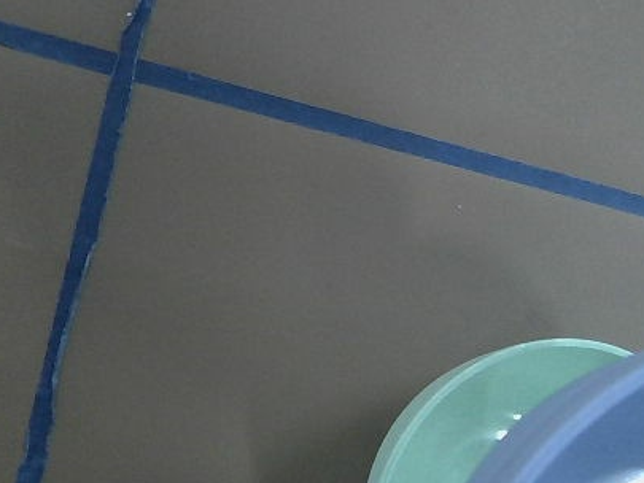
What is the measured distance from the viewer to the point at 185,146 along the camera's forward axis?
300 millimetres

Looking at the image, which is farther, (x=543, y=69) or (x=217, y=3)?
(x=543, y=69)

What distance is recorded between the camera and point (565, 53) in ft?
1.091

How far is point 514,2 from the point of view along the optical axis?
33.0cm

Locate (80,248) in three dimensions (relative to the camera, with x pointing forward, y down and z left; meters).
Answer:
(0.291, 0.003, 0.093)

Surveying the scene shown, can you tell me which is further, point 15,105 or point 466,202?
point 466,202

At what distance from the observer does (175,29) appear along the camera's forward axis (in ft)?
0.993

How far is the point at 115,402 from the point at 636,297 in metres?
0.232

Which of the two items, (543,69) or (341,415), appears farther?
(543,69)

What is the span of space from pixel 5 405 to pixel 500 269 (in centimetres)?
20.7

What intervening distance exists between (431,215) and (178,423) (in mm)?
135

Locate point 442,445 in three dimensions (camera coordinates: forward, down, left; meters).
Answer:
(0.293, 0.083, -0.049)

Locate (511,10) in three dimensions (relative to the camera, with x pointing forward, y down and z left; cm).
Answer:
(32.9, -10.2, -8.4)

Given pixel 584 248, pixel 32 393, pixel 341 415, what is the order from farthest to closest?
pixel 584 248 → pixel 341 415 → pixel 32 393

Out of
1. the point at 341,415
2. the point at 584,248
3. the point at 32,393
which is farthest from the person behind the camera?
the point at 584,248

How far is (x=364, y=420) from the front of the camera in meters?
0.307

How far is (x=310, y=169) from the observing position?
308 millimetres

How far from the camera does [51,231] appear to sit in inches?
11.41

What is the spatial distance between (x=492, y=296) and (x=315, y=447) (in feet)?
0.328

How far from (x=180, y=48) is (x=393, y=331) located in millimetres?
144

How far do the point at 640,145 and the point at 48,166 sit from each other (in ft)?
0.838

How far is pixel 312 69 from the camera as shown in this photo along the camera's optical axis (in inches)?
12.25

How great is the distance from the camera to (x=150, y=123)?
298mm
